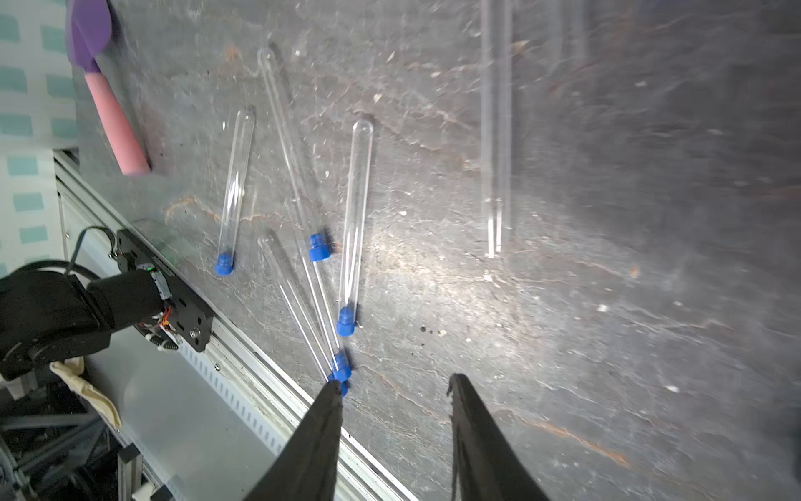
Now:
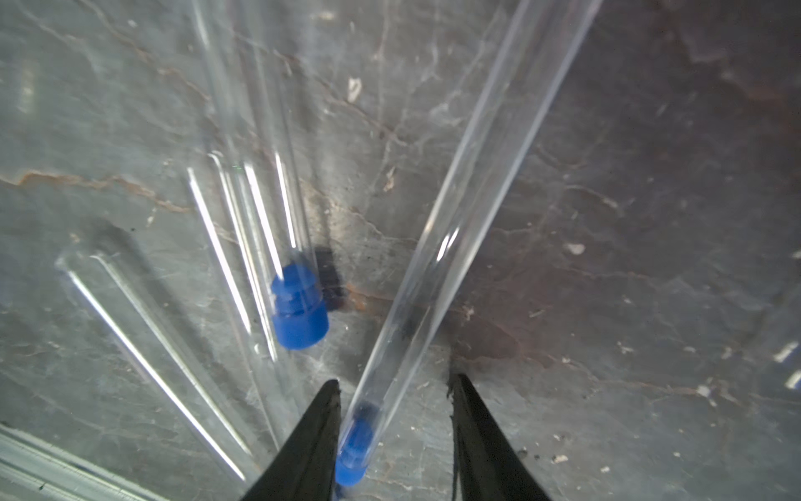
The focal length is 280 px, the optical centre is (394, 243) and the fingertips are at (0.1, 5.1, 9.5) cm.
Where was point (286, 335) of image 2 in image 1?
[313, 256]
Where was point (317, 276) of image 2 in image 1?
[324, 238]
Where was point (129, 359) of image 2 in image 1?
[274, 285]
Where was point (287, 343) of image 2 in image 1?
[313, 259]
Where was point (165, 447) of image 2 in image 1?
[284, 335]
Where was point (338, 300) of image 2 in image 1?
[334, 248]
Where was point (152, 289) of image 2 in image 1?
[281, 253]
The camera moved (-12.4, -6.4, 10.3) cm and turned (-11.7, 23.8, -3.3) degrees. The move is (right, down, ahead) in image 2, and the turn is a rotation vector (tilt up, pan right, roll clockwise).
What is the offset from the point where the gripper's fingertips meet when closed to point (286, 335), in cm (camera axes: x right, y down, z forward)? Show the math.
Match in image 1: (313, 256)
Lens distortion: small
With the camera's turn undone = (313, 256) rotated by (11.7, -23.8, 3.3) degrees = (158, 183)
Parallax in y = 183 − 335 = -152 px
Pixels from centre = 183 − 243 = -60 px
Depth = (focal length × move down − pixels from centre × move ahead) / parallax = (280 × (-6.4) − (-60) × 10.3) / (-152) = (-1792 − (-618)) / (-152) = -1174 / (-152) = 7.7 cm
Right of the camera = (x − centre x) × depth / focal length = (286 − 394) × 7.7 / 280 = -3.0 cm
Down from the camera = (y − centre y) × depth / focal length = (335 − 243) × 7.7 / 280 = 2.5 cm
From the fingertips = (right, down, depth) − fingertips = (-3.0, 2.5, 7.7) − (0.1, 5.1, 9.5) = (-3.1, -2.6, -1.8) cm
If I closed now, would that point be between the fingertips? no
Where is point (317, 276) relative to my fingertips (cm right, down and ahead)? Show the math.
Match in image 1: (324, 238)
Lens distortion: small
With the camera's turn undone = (324, 238) rotated by (11.7, -23.8, 3.3) degrees = (174, 162)
Parallax in x = 174 − 317 = -143 px
Pixels from centre = 174 − 394 = -220 px
Depth = (focal length × move right − pixels from centre × move ahead) / parallax = (280 × (-12.4) − (-220) × 10.3) / (-143) = (-3472 − (-2266)) / (-143) = -1206 / (-143) = 8.4 cm
Right of the camera = (x − centre x) × depth / focal length = (317 − 394) × 8.4 / 280 = -2.3 cm
Down from the camera = (y − centre y) × depth / focal length = (276 − 243) × 8.4 / 280 = 1.0 cm
From the fingertips = (right, down, depth) − fingertips = (-2.3, 1.0, 8.4) − (0.1, 5.1, 9.5) = (-2.4, -4.1, -1.1) cm
If I closed now, would that point be between the fingertips? no
